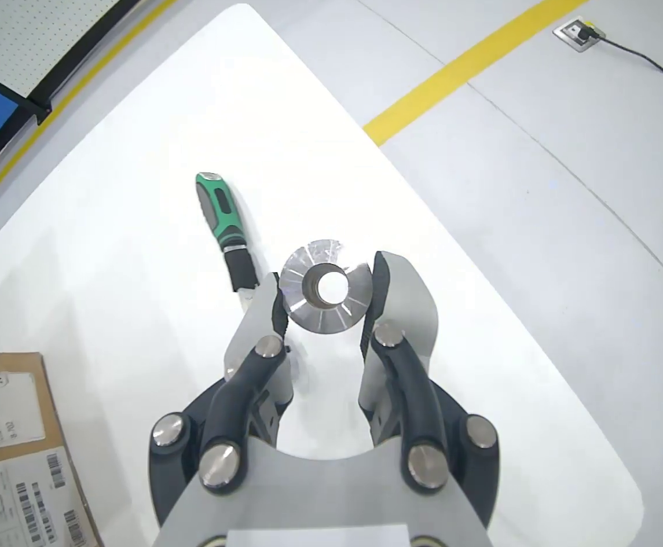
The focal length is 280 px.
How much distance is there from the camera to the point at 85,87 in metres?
1.539

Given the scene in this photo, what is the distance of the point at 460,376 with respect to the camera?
0.611 ft

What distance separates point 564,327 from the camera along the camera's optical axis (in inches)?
25.37

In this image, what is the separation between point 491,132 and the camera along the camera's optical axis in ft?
2.564

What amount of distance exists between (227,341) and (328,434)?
0.354 ft

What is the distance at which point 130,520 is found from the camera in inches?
9.23

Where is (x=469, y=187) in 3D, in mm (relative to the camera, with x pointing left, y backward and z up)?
(-384, -769, 234)

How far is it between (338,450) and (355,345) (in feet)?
0.237

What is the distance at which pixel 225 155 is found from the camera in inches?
10.78

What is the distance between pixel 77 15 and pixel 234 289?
227.8 centimetres

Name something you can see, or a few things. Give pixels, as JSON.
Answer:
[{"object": "metal ring", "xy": [300, 296]}]

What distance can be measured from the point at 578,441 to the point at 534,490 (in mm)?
39

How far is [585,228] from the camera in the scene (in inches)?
26.18

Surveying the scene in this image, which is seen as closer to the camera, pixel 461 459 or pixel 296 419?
pixel 461 459

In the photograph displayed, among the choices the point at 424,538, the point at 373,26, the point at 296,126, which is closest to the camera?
the point at 424,538

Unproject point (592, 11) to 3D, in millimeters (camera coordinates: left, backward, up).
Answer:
(-851, -765, 850)

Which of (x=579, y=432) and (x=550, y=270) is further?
(x=550, y=270)

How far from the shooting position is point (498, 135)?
774mm
